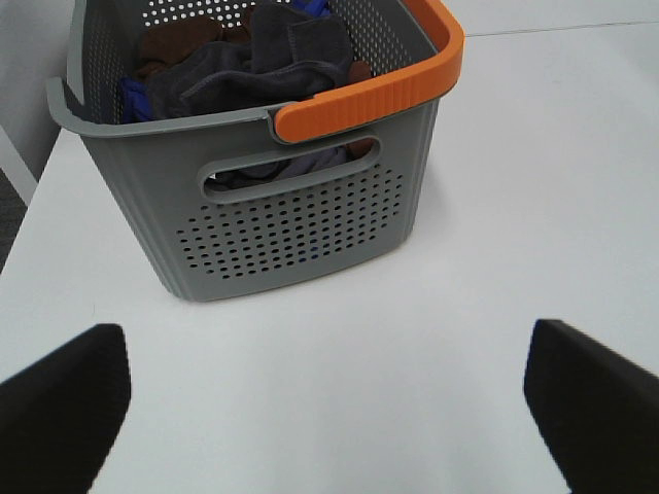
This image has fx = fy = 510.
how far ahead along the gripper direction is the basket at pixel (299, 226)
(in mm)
249 millimetres
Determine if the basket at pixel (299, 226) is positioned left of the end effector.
yes
